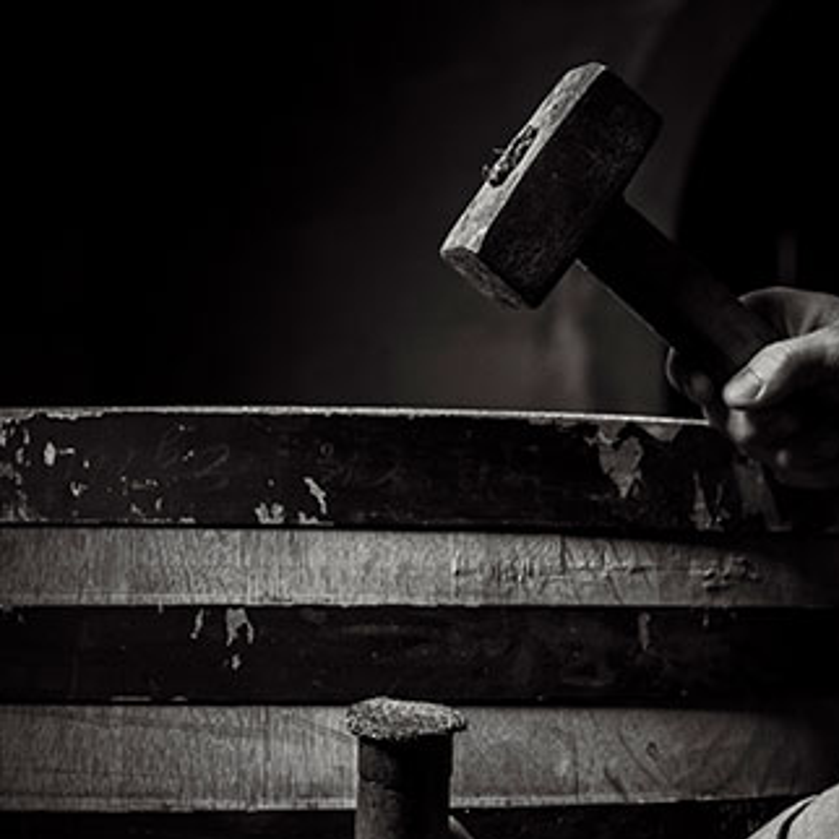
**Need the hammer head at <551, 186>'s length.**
104mm

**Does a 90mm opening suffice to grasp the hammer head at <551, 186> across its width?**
yes

